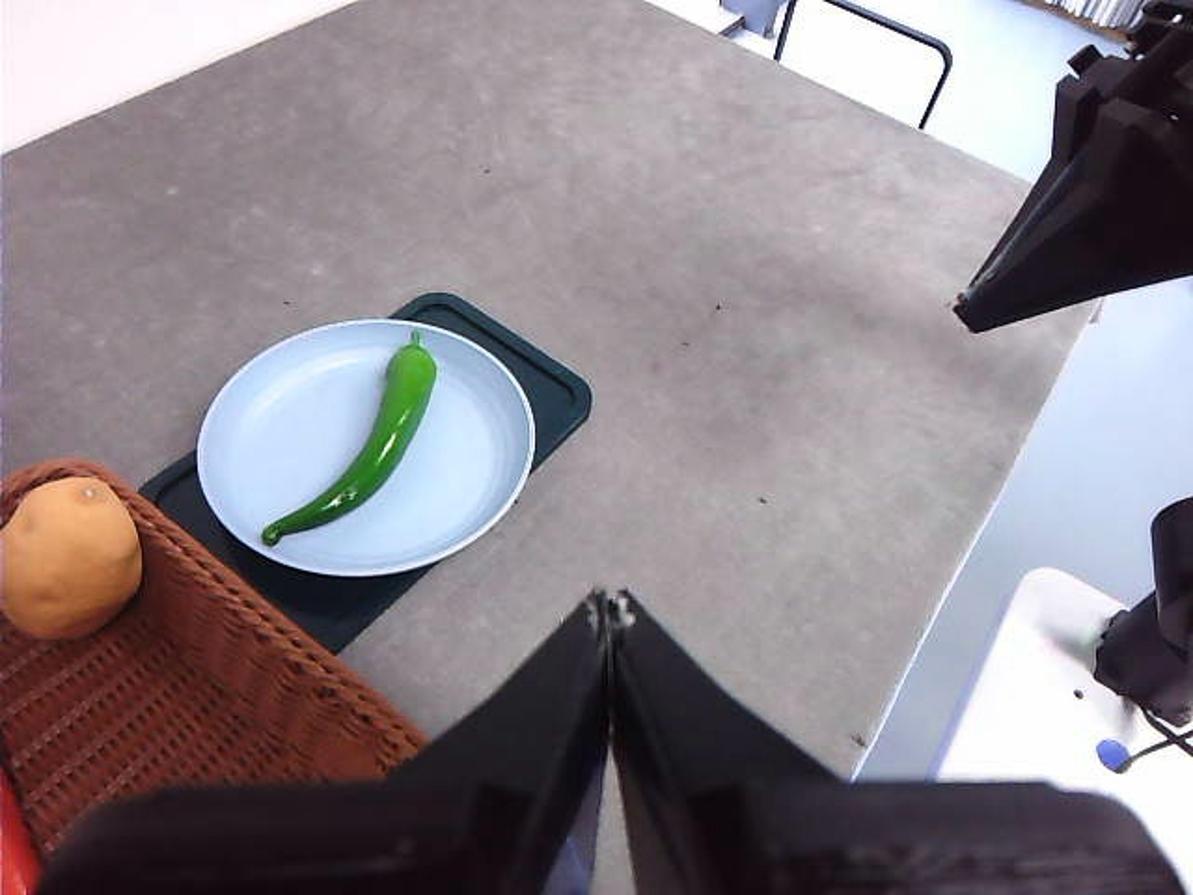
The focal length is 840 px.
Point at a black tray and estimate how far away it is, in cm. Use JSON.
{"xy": [543, 383], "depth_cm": 60.0}
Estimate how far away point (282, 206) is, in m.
0.681
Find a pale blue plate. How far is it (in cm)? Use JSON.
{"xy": [263, 399], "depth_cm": 55.3}
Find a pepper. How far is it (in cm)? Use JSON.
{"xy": [358, 465], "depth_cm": 52.3}
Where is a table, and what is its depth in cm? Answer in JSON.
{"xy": [746, 280], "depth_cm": 70.0}
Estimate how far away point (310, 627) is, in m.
0.470
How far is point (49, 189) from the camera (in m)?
0.659
